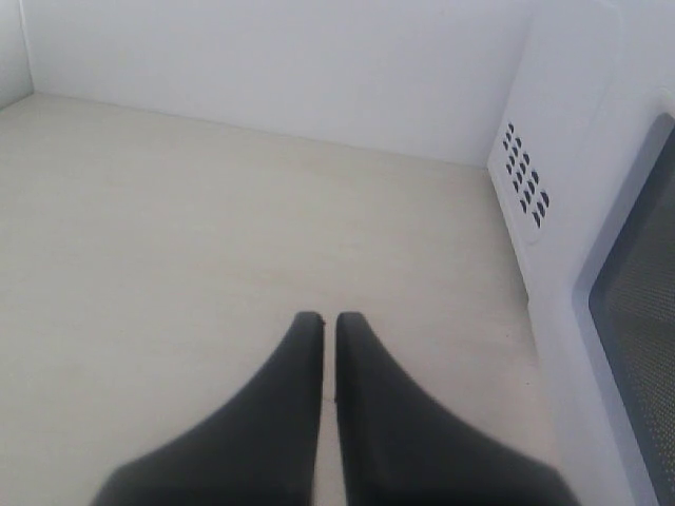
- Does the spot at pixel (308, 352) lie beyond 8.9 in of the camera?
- no
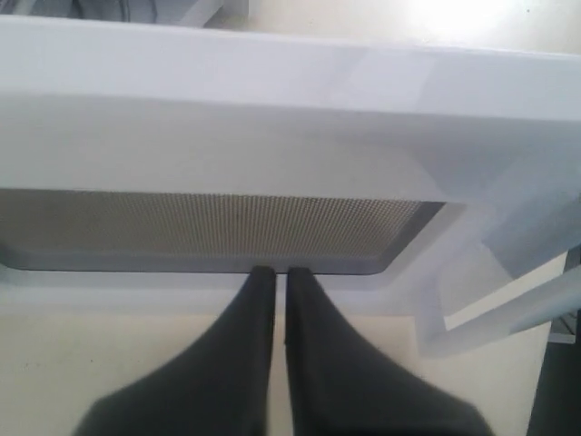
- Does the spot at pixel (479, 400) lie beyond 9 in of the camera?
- yes
